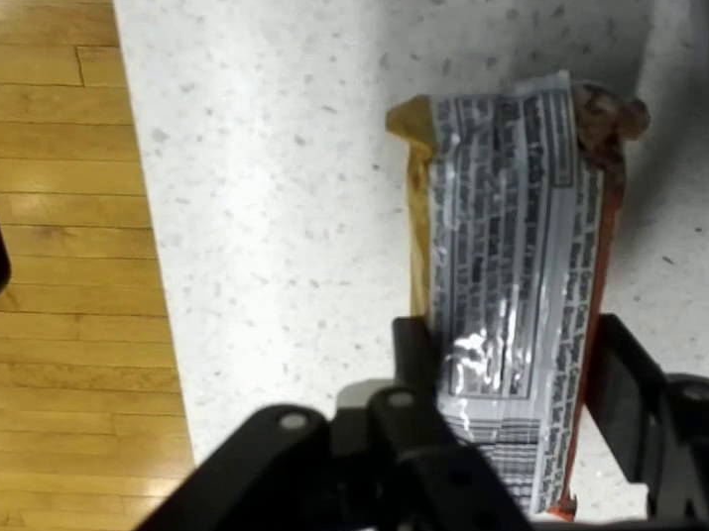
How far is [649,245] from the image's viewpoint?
18.7 cm

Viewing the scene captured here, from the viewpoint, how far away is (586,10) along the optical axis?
0.519ft

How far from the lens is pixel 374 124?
17.5 centimetres

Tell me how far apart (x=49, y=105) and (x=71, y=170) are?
10.8 cm

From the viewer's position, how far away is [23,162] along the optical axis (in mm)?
1177

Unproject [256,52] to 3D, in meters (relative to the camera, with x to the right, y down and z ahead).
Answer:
(-0.022, -0.049, 0.168)

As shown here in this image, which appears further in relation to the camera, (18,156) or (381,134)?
(18,156)

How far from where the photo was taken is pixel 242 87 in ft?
0.57

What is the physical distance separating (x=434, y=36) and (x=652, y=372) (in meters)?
0.09

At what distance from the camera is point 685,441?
10.5cm

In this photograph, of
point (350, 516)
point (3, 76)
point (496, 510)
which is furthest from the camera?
point (3, 76)

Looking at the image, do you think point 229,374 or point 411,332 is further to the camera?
point 229,374

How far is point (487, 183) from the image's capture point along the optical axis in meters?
0.14

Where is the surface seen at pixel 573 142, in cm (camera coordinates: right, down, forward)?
(4.2, -2.3, 13.7)

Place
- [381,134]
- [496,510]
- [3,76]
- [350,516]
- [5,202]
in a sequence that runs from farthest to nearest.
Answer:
1. [5,202]
2. [3,76]
3. [381,134]
4. [350,516]
5. [496,510]

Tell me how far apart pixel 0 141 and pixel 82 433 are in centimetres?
63.8

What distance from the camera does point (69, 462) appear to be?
1.54 metres

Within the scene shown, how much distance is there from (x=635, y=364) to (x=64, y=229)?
48.21 inches

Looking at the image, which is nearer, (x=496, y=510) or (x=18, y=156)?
(x=496, y=510)

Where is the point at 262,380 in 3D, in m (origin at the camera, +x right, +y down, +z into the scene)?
(-0.028, 0.035, 0.219)

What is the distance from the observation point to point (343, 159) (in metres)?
0.18

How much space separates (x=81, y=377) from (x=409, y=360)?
139.3 centimetres

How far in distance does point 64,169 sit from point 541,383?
3.793ft
